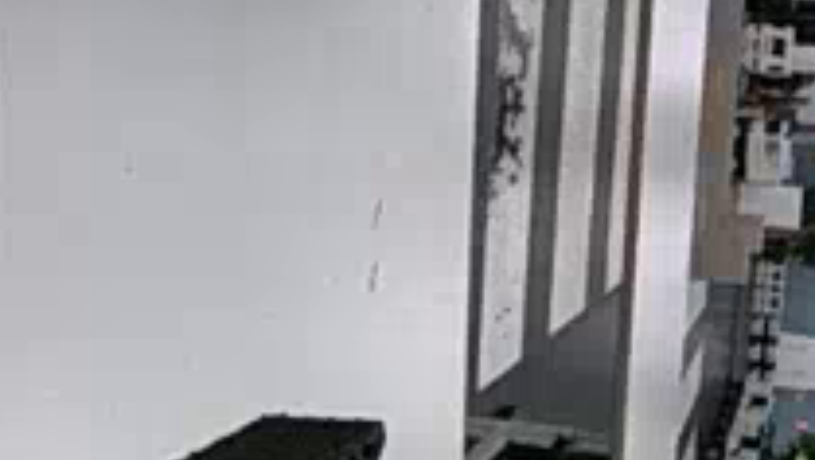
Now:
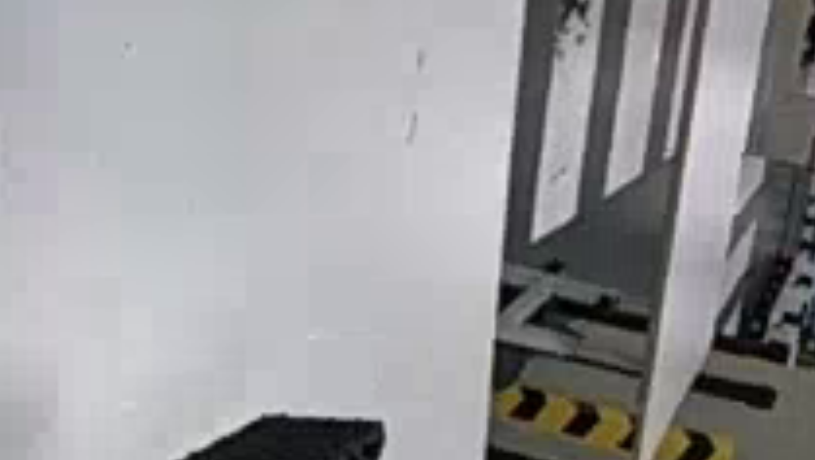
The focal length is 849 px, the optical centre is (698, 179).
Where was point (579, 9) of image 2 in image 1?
[510, 149]
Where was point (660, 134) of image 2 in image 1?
[600, 268]
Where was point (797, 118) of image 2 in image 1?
[733, 238]
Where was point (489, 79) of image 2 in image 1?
[444, 222]
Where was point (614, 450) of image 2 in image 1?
out of view
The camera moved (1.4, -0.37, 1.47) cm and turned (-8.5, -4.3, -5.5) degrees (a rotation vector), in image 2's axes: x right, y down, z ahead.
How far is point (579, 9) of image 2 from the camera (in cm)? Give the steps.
Same point in image 1: (510, 149)
Lens distortion: small
Without the rotation = (510, 149) rotated by (8.5, 4.3, 5.5) degrees = (583, 8)
Parallax in x = 583 - 579 = 4 px, too small to triangulate
Depth ≈ 277.3 cm
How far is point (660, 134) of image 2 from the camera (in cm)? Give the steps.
Same point in image 1: (600, 268)
Lens distortion: small
Without the rotation = (600, 268) rotated by (8.5, 4.3, 5.5) degrees = (662, 135)
Parallax in x = 662 - 660 = 2 px, too small to triangulate
Depth ≈ 415.1 cm
